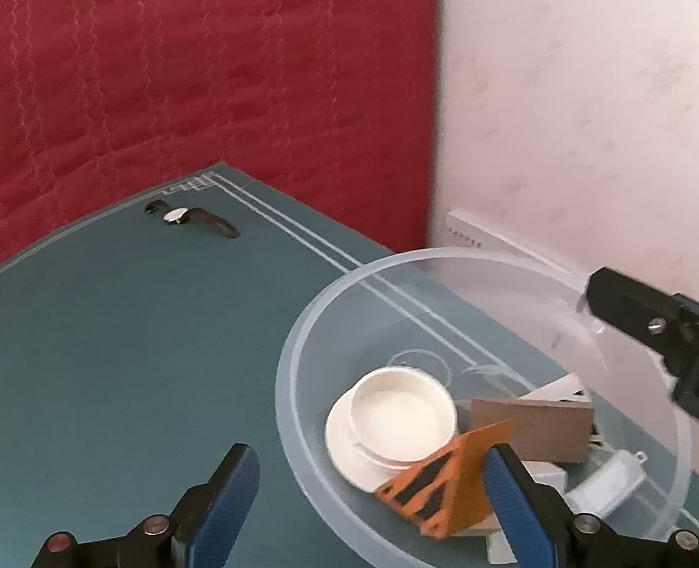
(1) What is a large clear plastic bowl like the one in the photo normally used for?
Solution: holding things
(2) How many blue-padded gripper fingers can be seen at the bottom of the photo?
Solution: two
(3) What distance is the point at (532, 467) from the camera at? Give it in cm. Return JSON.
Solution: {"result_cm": 13.4}
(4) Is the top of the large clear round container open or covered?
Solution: open
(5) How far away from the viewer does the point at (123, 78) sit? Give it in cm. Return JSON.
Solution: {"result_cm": 42.4}
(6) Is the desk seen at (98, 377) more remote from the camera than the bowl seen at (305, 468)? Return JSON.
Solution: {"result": true}
